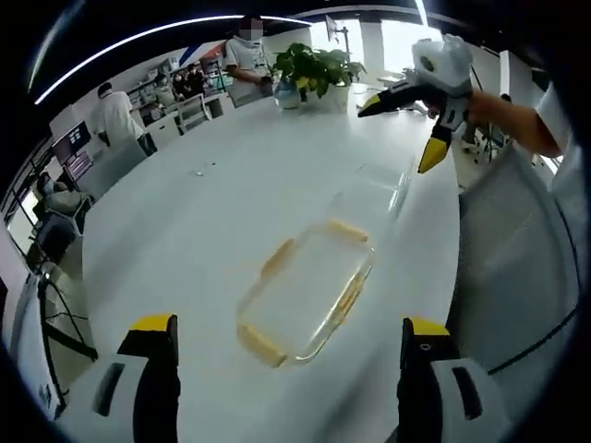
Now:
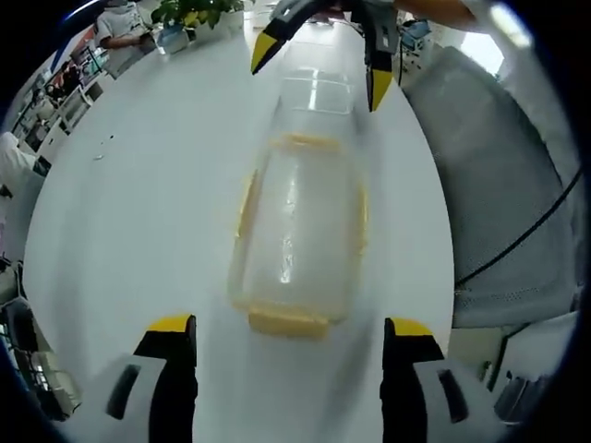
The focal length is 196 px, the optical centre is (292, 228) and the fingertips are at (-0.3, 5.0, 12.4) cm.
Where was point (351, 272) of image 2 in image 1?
[319, 336]
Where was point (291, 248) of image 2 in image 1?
[286, 302]
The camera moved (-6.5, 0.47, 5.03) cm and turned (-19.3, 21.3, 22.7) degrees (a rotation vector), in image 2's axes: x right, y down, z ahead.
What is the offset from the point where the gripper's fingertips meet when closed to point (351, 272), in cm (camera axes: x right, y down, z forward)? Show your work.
Same point in image 1: (319, 336)
Lens distortion: too large to triangulate
Depth ≈ 16.2 cm
Right of the camera ≈ 5.1 cm
Down from the camera ≈ 3.8 cm
Offset = (right, down, depth) - fingertips = (5.1, 3.8, 16.2) - (-0.3, 5.0, 12.4) = (5.4, -1.2, 3.8) cm
Between the fingers? no
